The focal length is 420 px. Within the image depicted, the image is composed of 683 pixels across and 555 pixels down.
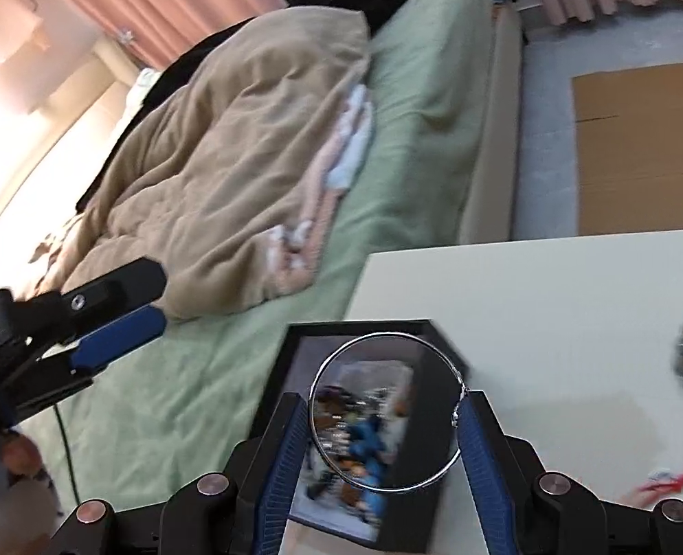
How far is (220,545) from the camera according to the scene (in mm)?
62

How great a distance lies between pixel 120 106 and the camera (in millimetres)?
2023

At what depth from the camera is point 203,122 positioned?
0.675 metres

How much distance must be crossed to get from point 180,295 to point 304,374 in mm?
209

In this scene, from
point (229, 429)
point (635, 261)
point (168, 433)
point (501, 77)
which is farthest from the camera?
point (501, 77)

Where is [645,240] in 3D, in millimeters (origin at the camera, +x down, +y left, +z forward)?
(-25, -185, 211)

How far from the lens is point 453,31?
650 millimetres

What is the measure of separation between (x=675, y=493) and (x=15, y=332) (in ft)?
0.893

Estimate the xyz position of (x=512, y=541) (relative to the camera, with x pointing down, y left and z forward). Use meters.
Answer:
(0.047, -0.029, 0.060)

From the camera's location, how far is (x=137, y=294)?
0.506ft

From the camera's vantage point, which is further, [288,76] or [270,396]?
[288,76]

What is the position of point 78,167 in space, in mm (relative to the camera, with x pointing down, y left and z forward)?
(-568, 1354, 1822)

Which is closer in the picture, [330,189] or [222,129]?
[330,189]

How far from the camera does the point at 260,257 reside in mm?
411

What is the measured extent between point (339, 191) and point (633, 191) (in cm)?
66.1

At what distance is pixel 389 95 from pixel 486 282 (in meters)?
0.392

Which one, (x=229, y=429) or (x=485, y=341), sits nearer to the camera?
(x=485, y=341)

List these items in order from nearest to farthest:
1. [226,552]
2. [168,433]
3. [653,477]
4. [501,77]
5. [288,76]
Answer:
[226,552] → [653,477] → [168,433] → [288,76] → [501,77]

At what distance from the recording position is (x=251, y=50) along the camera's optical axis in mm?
599

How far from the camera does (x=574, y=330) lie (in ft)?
0.698

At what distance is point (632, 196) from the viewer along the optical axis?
0.707m

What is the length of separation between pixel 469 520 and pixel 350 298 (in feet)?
0.699

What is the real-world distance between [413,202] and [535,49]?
4.025 feet
